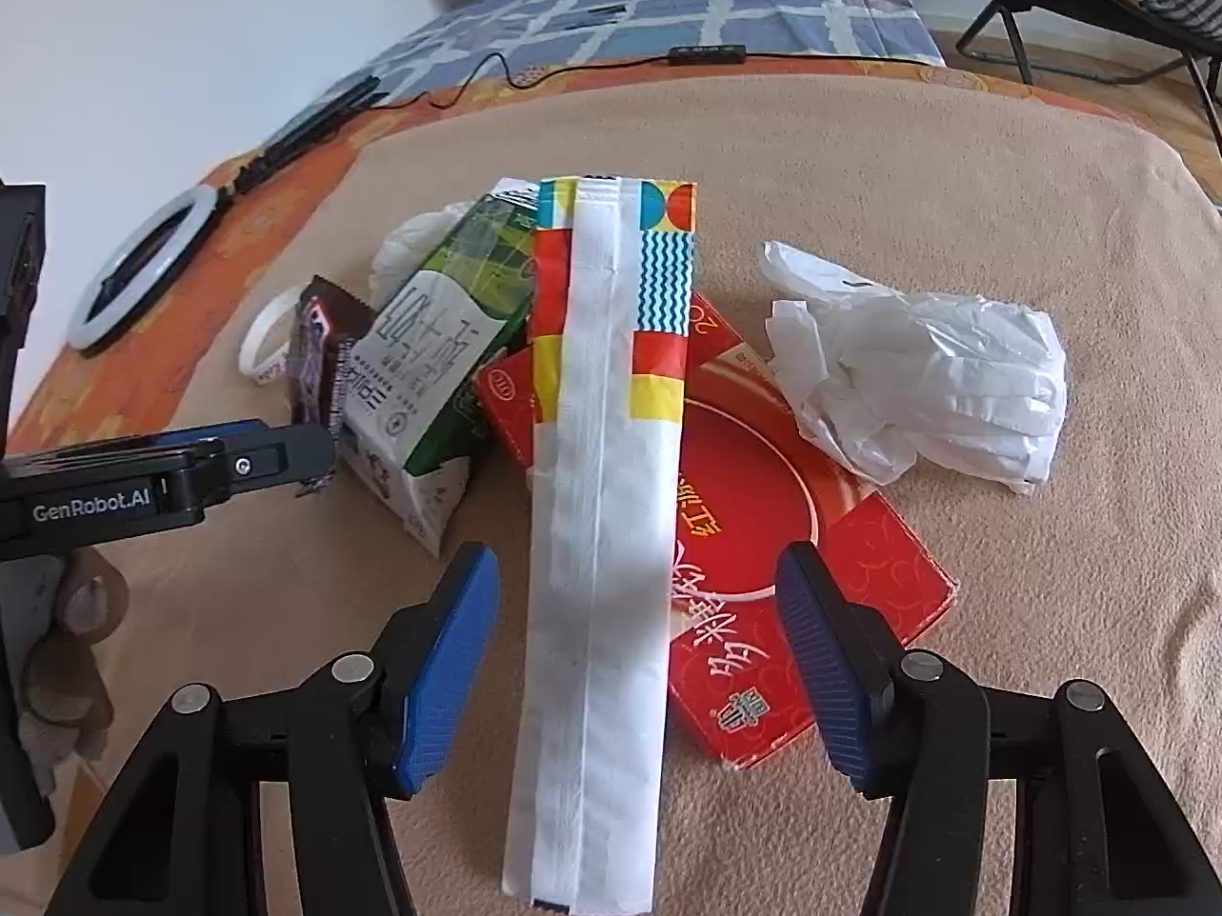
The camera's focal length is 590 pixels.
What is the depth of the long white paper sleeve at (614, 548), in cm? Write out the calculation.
Actual span ≈ 3.5 cm
Edge pixels: (530, 544), (675, 551)
Apparent span = √((675 − 530)² + (551 − 544)²) = 145 px
Distance from the camera = focal length × actual span / apparent span = 590 × 3.5 / 145 = 14.2 cm
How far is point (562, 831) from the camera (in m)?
0.115
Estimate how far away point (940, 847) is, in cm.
4.0
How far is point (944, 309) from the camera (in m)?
0.121
